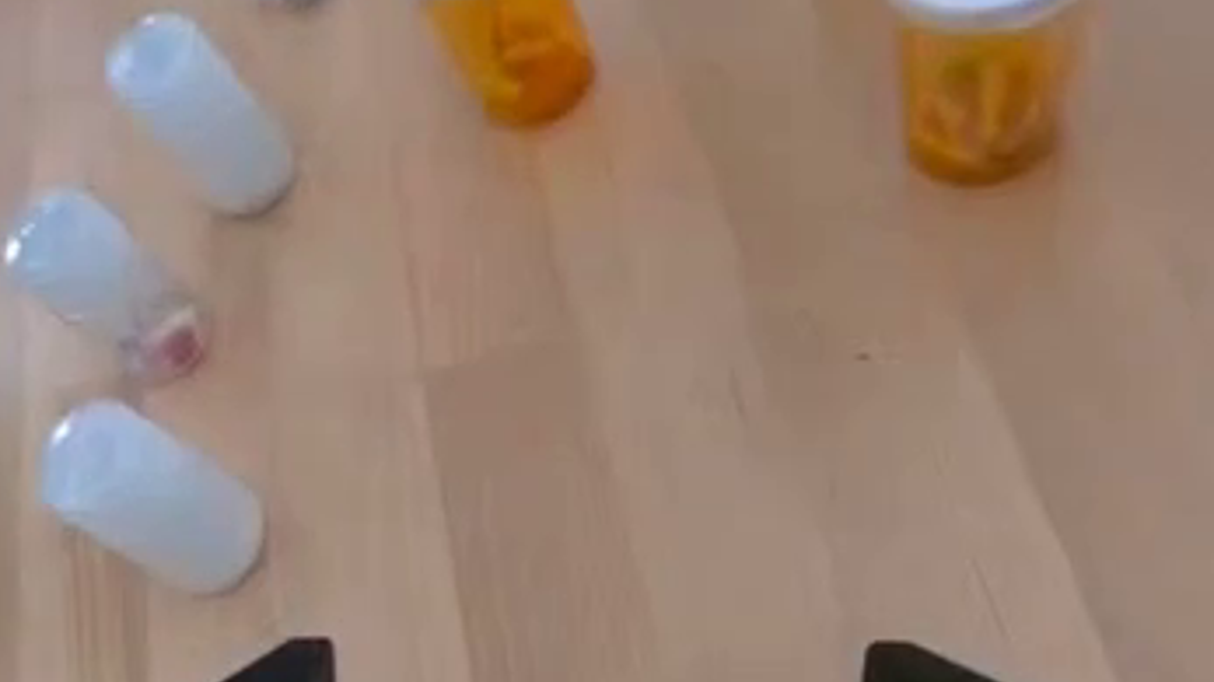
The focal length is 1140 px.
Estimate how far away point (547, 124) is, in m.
0.352
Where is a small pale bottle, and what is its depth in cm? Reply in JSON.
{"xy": [78, 264], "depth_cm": 31.7}
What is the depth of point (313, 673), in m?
0.095
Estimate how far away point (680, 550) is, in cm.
28.3
